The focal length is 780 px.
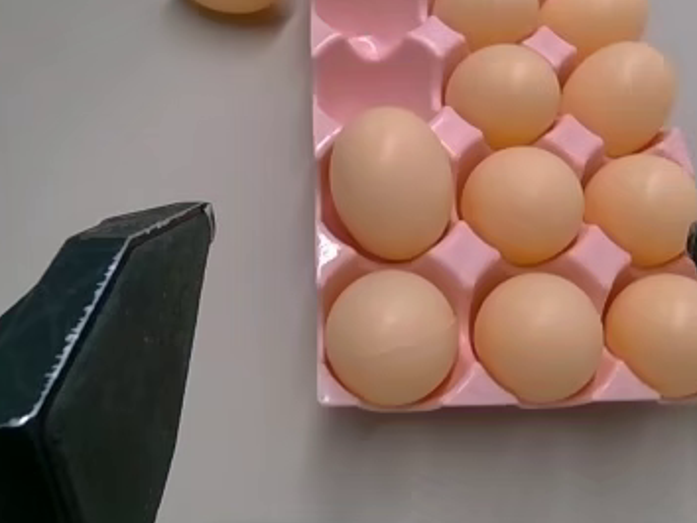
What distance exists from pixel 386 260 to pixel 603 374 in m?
0.074

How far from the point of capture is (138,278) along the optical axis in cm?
7.7

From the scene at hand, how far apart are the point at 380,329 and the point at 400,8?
15.2cm

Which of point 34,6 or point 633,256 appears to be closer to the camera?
point 633,256

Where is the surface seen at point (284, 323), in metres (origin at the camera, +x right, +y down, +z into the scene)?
(-0.020, 0.020, 0.263)

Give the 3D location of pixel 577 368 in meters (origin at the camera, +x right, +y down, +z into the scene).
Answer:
(0.066, 0.030, 0.224)

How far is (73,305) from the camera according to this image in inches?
2.72

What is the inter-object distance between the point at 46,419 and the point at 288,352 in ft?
0.653

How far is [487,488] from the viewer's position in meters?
0.243

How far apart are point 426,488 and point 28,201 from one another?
162mm

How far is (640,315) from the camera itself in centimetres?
23.7

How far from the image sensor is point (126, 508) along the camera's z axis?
75 mm

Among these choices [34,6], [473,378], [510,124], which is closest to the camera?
[473,378]

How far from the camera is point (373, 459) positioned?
0.801 feet

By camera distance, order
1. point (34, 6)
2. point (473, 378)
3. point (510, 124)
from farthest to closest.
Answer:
point (34, 6), point (510, 124), point (473, 378)

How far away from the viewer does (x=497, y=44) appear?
0.289m

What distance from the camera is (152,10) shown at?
0.322 metres

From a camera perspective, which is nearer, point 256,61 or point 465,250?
point 465,250

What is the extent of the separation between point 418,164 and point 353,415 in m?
0.081

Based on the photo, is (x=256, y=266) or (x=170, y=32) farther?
(x=170, y=32)

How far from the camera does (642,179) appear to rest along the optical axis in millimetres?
255

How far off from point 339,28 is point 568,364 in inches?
6.60

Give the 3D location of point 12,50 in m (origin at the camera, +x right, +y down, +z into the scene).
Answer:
(-0.128, -0.082, 0.304)
